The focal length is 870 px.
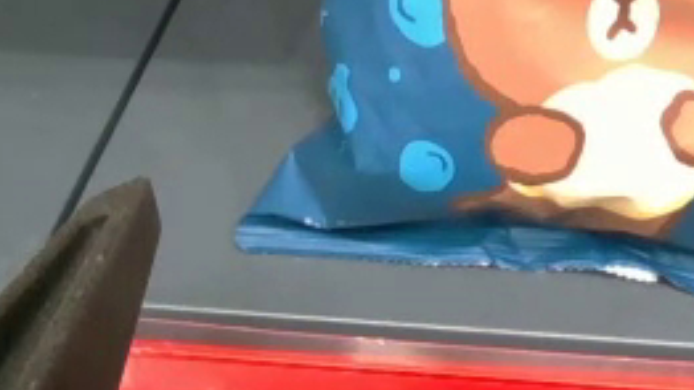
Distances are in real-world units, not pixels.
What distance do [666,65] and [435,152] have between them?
53mm

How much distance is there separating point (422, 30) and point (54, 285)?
10.9 cm

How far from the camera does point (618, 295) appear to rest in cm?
21.4

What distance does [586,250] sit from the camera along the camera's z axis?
22.0 centimetres

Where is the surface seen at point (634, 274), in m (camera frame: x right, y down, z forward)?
(0.074, 0.020, 0.216)

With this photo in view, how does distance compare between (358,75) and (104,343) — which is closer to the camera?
(104,343)

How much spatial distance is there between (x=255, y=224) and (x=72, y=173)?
69 millimetres

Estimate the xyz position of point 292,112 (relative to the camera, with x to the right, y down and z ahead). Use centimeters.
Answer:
(-1.6, -2.6, 28.3)

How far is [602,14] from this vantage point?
0.175 metres

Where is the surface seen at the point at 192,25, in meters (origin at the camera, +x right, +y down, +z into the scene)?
(-0.054, -0.060, 0.321)

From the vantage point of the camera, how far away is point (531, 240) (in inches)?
8.86

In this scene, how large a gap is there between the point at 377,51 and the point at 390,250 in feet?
0.193

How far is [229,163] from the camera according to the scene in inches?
10.59

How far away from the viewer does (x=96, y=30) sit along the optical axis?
0.326 metres

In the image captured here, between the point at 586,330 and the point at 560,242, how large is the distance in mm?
26

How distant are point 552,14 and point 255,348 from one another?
0.110m

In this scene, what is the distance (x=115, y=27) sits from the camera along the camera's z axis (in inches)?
12.86

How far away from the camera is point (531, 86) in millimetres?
183

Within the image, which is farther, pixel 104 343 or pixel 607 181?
pixel 607 181

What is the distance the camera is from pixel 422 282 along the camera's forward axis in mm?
226

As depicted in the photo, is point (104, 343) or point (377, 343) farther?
point (377, 343)
